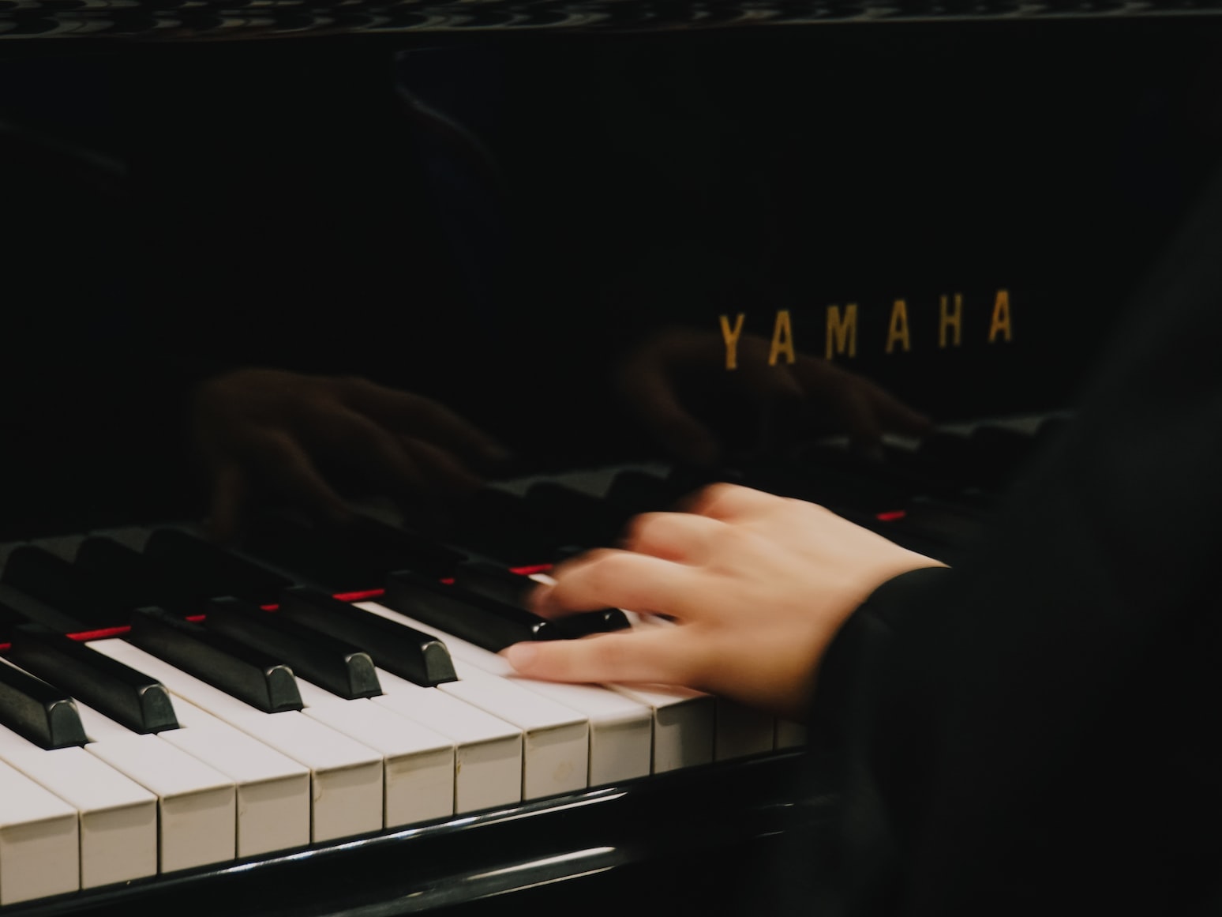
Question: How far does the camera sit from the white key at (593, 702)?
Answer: 77.8 centimetres

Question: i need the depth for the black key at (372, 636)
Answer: 82.2 centimetres

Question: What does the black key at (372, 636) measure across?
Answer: 1.2 centimetres

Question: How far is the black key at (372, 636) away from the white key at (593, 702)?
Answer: 8.8 centimetres

